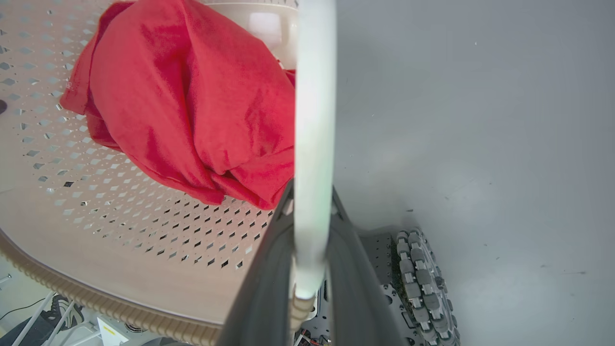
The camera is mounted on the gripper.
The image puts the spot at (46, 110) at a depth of 238 millimetres.
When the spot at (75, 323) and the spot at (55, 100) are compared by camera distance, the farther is the spot at (75, 323).
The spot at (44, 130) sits 235 millimetres from the camera.
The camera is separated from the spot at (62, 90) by 248 millimetres.
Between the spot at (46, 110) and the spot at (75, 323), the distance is 540 millimetres.
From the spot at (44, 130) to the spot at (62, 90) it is 49 millimetres.
